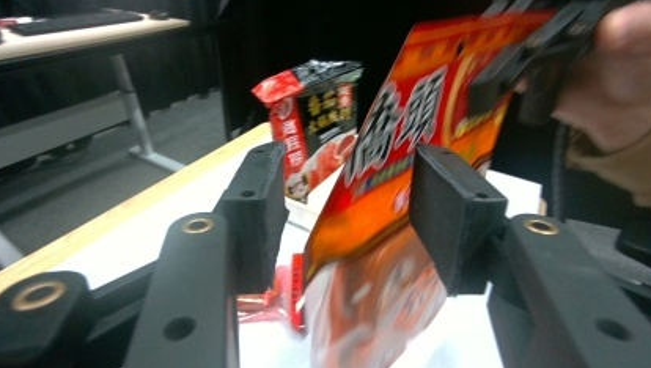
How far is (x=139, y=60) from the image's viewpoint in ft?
6.973

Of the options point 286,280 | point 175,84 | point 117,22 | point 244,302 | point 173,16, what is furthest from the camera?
point 175,84

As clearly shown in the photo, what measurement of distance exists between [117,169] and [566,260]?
214.7cm

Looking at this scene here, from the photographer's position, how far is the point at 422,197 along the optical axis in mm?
101

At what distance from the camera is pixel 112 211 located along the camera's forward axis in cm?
52.9

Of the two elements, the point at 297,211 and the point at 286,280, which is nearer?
the point at 286,280

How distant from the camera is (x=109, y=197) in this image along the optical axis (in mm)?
1636

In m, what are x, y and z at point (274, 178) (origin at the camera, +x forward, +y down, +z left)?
(0.091, -0.001, 0.014)

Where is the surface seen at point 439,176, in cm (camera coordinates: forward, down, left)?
(8.9, -0.2, -3.0)

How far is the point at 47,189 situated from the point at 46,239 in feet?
1.425

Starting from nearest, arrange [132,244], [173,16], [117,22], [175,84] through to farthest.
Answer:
[132,244], [117,22], [173,16], [175,84]

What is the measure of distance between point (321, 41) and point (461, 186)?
1305 millimetres

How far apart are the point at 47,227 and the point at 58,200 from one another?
202mm

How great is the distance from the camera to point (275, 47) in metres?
1.481

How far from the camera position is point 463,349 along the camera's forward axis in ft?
1.085

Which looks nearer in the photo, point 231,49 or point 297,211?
point 297,211

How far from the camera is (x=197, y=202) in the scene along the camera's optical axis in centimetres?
52.7

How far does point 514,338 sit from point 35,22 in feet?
5.382

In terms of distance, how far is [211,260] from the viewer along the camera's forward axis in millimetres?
64

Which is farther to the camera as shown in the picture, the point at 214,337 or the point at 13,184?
the point at 13,184

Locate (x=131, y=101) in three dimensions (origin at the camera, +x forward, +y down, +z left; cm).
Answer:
(167.9, -41.0, 96.2)

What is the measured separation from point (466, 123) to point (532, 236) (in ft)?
0.415

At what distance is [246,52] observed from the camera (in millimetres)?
1504
